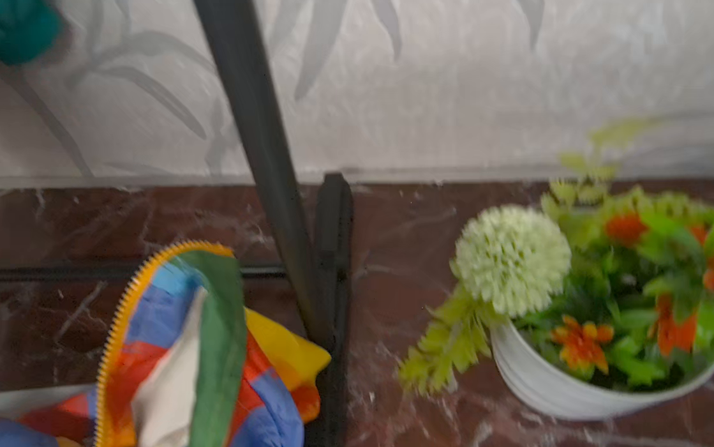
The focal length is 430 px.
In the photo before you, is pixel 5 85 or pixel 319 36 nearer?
pixel 319 36

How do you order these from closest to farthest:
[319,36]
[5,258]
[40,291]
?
[319,36] < [40,291] < [5,258]

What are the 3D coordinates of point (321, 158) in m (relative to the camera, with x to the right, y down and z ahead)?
(-0.050, -0.077, 0.552)

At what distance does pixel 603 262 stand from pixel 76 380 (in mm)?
469

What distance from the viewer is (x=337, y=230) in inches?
17.51

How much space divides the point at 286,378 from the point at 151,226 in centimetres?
33.0

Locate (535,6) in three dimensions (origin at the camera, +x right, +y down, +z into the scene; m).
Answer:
(0.152, -0.176, 0.411)

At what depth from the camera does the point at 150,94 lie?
49.3 centimetres

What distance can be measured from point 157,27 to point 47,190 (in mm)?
303

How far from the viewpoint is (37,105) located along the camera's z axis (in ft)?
1.669

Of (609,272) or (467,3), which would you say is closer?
(609,272)

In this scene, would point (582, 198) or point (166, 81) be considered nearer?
point (582, 198)

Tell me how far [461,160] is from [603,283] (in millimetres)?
291

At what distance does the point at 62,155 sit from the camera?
1.867 feet

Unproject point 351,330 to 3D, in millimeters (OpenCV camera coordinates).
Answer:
(-9, 99, 422)

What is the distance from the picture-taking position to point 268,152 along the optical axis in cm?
19.6

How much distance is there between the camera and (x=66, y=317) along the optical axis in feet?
1.464

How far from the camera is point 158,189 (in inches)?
21.56

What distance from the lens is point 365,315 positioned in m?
0.430

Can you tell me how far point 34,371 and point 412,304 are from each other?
1.323ft

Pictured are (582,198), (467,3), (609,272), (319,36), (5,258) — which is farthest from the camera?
(5,258)

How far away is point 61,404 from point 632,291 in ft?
1.231

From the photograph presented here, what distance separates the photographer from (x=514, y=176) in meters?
0.519
